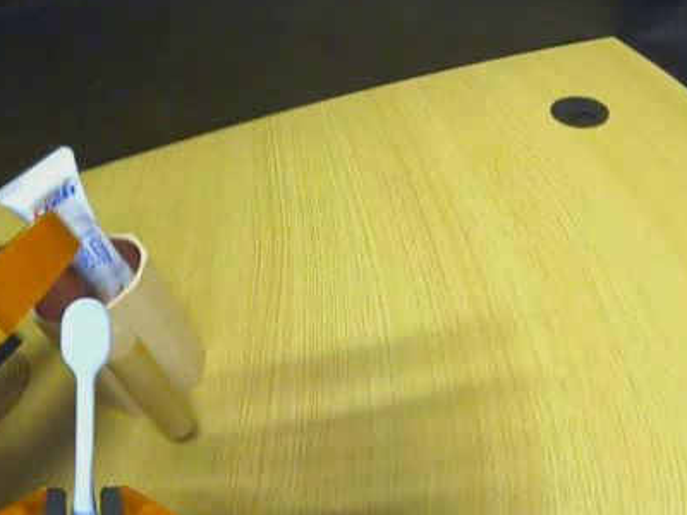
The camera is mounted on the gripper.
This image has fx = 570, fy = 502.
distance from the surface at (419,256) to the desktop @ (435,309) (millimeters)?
49 mm
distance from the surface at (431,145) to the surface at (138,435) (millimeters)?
327 mm
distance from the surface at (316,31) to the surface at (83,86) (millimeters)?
231 mm
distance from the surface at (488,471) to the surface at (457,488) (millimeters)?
17 mm
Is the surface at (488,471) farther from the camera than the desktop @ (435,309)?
No
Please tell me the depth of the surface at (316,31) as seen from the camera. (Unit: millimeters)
461 mm
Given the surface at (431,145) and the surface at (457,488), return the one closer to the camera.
The surface at (457,488)
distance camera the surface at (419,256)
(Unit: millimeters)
358 mm
